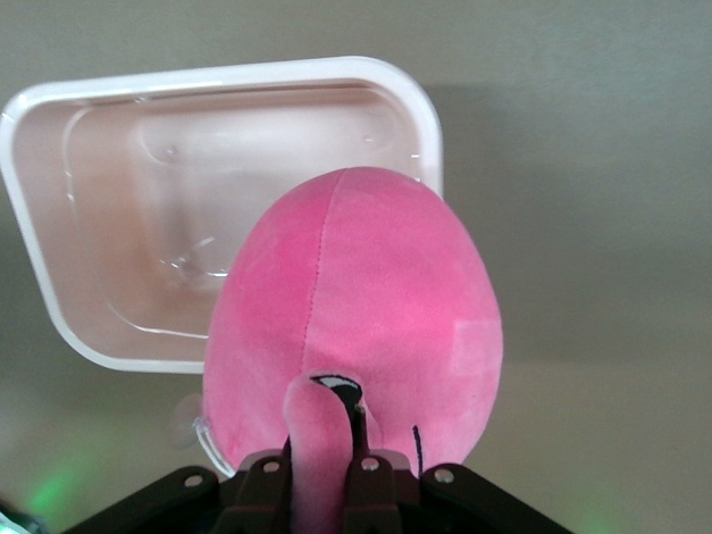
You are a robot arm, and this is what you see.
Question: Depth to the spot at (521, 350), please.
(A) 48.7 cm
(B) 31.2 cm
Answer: A

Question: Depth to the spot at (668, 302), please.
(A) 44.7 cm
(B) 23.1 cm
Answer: A

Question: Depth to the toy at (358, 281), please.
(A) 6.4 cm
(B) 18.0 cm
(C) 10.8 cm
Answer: B

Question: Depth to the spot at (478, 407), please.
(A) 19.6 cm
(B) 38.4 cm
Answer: A

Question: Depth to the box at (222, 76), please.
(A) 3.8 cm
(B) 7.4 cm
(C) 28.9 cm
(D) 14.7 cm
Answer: C

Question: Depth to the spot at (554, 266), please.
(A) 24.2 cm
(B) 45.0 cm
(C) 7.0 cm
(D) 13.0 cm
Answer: B

